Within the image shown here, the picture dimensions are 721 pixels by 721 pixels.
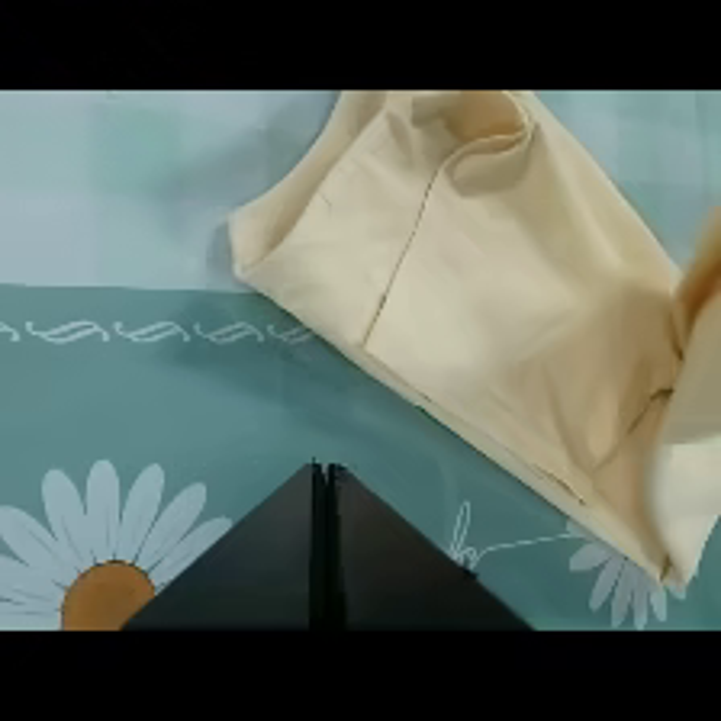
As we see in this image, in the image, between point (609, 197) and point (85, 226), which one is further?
point (609, 197)

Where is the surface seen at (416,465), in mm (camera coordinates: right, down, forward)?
(41, 46, 389)

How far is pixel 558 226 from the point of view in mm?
434

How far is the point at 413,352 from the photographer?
0.385 metres

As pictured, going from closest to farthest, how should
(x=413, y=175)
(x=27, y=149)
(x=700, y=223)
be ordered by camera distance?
(x=27, y=149) < (x=413, y=175) < (x=700, y=223)

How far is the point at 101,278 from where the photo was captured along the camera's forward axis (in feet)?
1.046

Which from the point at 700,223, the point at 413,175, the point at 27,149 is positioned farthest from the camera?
the point at 700,223

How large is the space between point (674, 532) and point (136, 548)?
12.45 inches

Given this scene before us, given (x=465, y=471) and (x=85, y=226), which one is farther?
(x=465, y=471)

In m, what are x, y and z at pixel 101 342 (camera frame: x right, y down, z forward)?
(-0.096, -0.012, 0.317)

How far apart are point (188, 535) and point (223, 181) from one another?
15.7 centimetres

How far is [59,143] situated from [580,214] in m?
0.276

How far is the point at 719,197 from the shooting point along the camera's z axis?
0.514 metres

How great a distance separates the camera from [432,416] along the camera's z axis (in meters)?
0.395

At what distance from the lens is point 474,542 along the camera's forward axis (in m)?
0.404

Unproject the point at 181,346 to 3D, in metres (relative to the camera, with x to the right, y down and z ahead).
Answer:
(-0.066, -0.012, 0.334)

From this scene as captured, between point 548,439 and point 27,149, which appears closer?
point 27,149

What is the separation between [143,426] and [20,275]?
0.077m

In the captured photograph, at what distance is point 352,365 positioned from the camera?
37.4 cm

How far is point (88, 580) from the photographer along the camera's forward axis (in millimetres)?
308

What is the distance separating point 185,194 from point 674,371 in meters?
0.297

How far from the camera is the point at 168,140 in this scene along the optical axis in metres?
0.336

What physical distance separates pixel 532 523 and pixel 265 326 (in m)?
0.188
